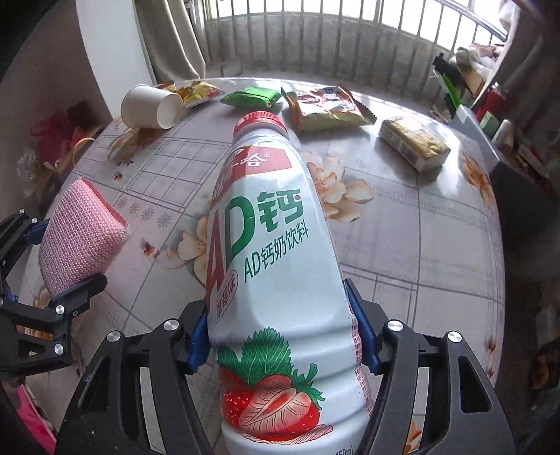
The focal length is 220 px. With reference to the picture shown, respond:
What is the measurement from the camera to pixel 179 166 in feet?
0.722

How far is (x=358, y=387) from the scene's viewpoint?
0.206ft

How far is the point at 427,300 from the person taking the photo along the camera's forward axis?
0.123m

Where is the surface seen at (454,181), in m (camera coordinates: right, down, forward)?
(0.191, -0.057, 0.185)

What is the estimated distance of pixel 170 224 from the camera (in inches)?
7.07

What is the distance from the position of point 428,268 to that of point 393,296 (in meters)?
0.039

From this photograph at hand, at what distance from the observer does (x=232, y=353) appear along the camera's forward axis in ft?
0.214

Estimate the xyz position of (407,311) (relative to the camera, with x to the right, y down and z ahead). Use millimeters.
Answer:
(83, 54, 122)

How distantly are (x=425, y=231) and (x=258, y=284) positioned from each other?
0.494 ft

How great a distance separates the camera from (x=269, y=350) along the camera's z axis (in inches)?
2.50

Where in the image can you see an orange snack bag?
(325, 108)

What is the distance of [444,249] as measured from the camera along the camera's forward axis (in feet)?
0.468

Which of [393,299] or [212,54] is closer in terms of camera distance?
[393,299]

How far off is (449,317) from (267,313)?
5.41 inches

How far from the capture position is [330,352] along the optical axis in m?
0.065

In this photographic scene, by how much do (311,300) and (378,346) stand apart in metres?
0.033

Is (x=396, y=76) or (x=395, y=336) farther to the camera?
(x=396, y=76)

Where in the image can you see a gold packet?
(413, 147)

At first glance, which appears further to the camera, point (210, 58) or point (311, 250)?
point (210, 58)
